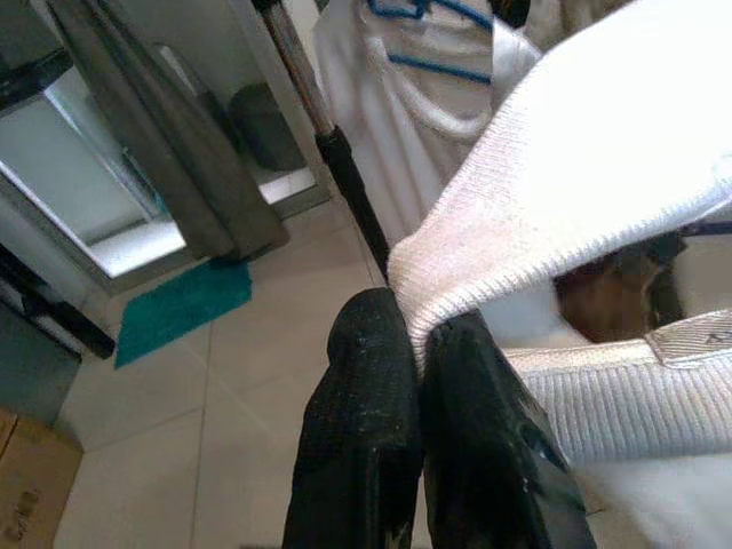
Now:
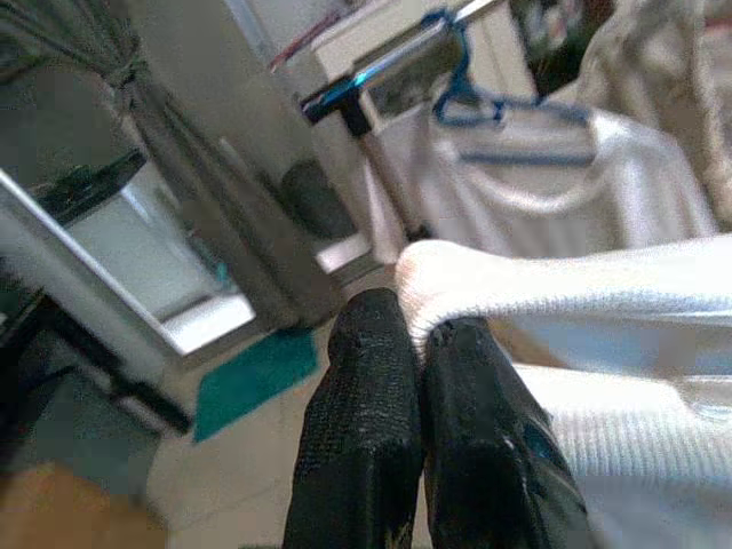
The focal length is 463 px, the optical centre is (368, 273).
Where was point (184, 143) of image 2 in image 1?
[109, 39]
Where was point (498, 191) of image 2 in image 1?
[423, 105]
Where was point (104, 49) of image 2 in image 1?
out of view
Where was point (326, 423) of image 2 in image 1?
on the gripper
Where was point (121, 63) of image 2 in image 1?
out of view
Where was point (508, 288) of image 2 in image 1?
moved
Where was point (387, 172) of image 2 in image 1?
[299, 62]
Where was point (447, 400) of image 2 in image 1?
on the gripper
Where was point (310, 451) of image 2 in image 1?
on the gripper
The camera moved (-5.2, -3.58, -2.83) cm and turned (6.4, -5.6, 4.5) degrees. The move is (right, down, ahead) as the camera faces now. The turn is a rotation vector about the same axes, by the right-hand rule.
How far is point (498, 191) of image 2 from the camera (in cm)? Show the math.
Same point in image 1: (423, 105)
Lens distortion: small
Without the rotation = (423, 105) rotated by (-6.4, 5.6, -4.5) degrees = (456, 154)
Shift in x = 456 - 498 = -42 px
Pixels from centre = 456 - 368 = 88 px
Depth = (focal length * move right - pixels from centre * move ahead) / shift = (463 * (-5.2) - 88 * (-2.83)) / (-42) = (-2407.6 - (-249.04)) / (-42) = -2158.56 / (-42) = 51.4 cm
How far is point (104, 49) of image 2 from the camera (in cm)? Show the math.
Same point in image 1: out of view, so can't triangulate
Depth by eye ≈ 117.5 cm
